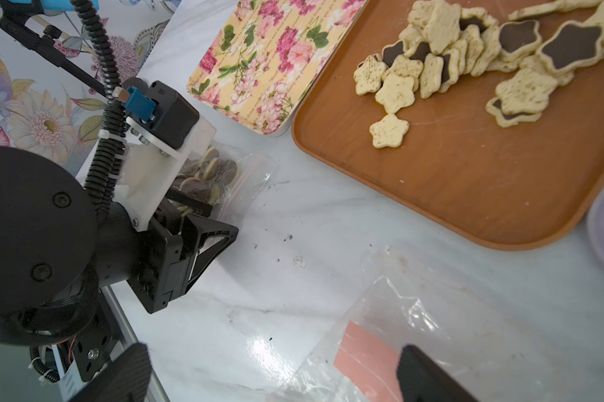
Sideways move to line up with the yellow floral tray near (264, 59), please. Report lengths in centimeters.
1.5 cm left

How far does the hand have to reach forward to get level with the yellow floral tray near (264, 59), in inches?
approx. 13.3 in

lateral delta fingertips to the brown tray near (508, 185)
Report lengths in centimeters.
15.6 cm right

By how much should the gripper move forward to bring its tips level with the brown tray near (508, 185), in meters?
approx. 0.109 m

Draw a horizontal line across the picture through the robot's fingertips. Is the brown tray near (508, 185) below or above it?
above

